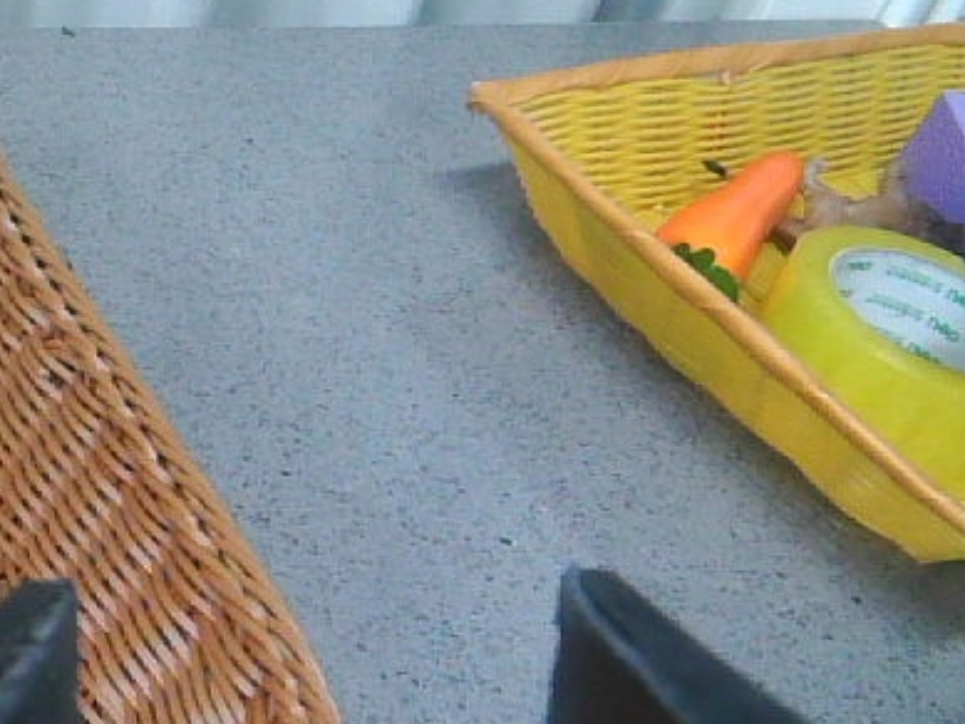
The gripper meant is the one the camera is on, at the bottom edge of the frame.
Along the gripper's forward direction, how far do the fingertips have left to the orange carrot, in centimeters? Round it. 39
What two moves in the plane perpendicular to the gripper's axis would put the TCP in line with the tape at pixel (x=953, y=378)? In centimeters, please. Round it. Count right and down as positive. +23, +8
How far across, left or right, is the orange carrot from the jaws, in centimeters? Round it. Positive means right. +17
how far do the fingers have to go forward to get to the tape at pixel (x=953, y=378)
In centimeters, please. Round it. 30
